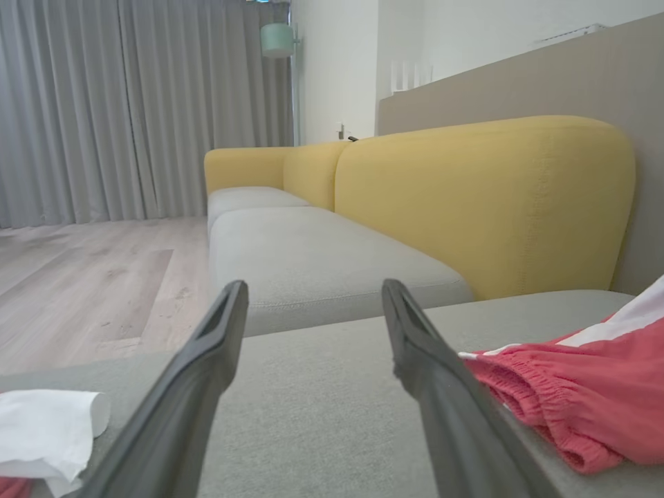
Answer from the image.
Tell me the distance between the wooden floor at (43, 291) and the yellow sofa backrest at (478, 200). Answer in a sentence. That's roughly 1.89 m.
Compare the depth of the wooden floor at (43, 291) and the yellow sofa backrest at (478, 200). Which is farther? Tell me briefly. the wooden floor
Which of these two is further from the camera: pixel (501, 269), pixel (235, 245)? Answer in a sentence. I think pixel (235, 245).
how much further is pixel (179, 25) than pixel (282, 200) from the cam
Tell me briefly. Close to 1.23 m.
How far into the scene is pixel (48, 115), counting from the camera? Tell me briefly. About 2.93 m from the camera.
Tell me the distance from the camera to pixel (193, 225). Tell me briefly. About 3.09 m from the camera.
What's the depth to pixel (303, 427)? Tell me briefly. About 0.26 m.
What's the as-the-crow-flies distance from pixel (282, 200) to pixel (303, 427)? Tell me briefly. Roughly 1.72 m.
